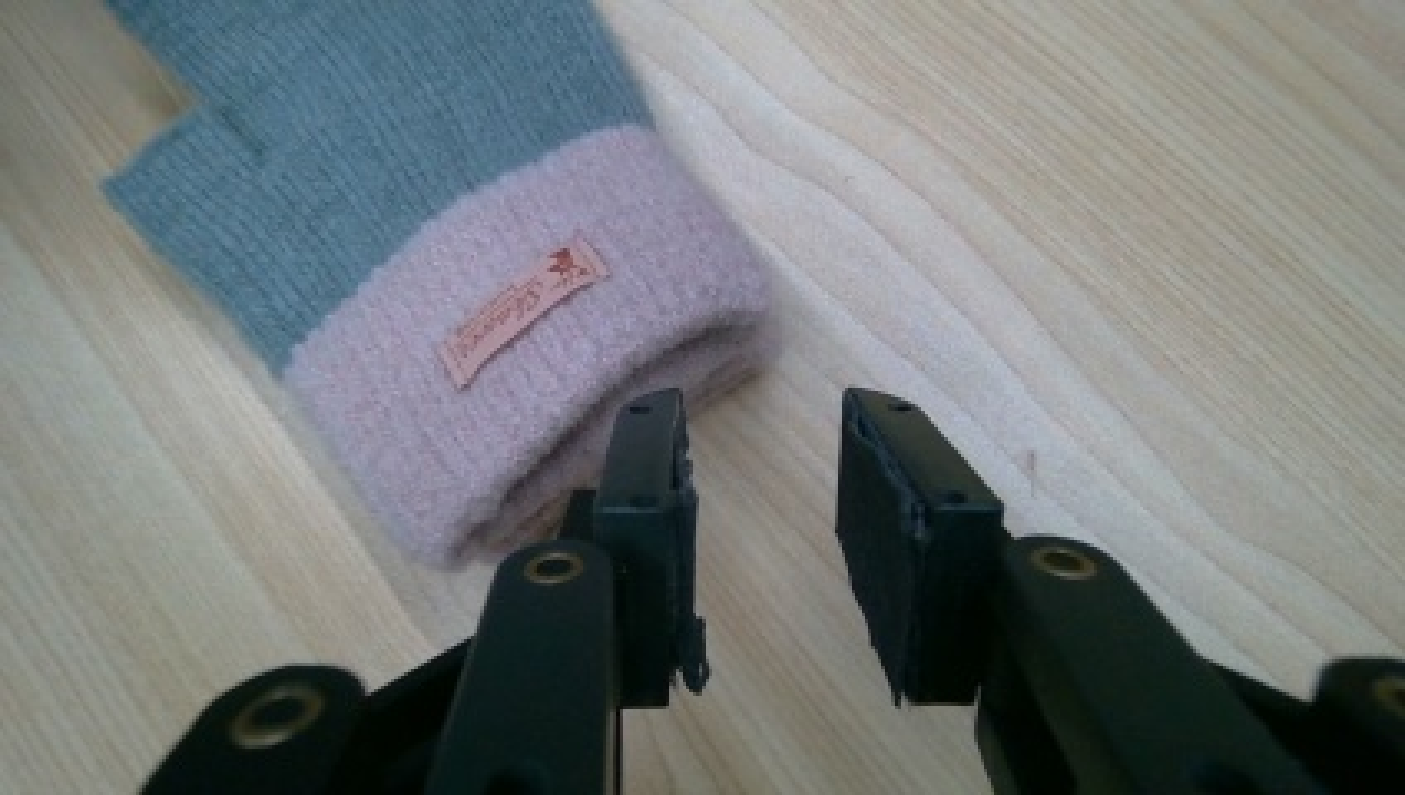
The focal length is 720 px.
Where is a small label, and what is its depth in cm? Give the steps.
Pixel: (521, 309)
Opposite edges: (446, 367), (595, 250)
Apparent span = √((595 - 446)² + (367 - 250)²) = 189 px
True span ≈ 3.4 cm
Depth = focal length × true span / apparent span = 720 × 3.4 / 189 = 13.0 cm
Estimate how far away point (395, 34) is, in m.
0.16
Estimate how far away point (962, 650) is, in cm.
7.6
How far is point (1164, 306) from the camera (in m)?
0.16
